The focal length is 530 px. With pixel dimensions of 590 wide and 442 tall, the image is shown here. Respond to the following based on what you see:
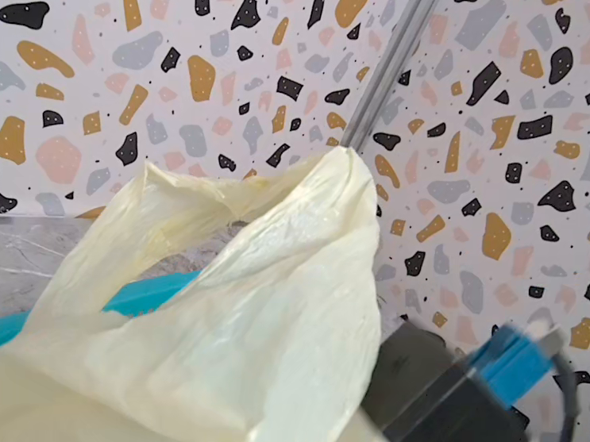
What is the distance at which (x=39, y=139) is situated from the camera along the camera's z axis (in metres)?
0.607

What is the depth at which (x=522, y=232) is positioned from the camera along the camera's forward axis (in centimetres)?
81.6

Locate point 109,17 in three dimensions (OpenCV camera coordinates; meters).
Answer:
(-0.208, -0.205, 0.595)

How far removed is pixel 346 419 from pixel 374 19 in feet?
2.694

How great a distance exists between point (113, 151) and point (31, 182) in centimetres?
11.0

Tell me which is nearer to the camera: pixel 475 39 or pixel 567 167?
pixel 567 167

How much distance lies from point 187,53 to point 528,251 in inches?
21.03

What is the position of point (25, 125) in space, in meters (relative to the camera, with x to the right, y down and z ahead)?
(-0.309, -0.099, 0.588)

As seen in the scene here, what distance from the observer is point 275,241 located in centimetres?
15.1

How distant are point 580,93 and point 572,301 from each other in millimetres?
257

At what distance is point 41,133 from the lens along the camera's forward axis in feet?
1.983

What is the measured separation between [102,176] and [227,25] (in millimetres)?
240

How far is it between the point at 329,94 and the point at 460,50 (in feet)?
0.652

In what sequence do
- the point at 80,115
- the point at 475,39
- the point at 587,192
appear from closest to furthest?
the point at 80,115, the point at 587,192, the point at 475,39

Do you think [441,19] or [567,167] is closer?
[567,167]

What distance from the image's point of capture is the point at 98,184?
68.8 centimetres

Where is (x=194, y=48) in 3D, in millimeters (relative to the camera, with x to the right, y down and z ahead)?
(-132, -196, 687)

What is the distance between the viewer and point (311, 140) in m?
0.923

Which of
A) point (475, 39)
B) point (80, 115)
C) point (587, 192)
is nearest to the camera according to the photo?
point (80, 115)

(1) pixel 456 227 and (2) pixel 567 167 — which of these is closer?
(2) pixel 567 167

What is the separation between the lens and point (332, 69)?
0.868m

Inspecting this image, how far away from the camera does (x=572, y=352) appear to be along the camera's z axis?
2.521ft

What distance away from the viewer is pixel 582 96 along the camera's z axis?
785 millimetres
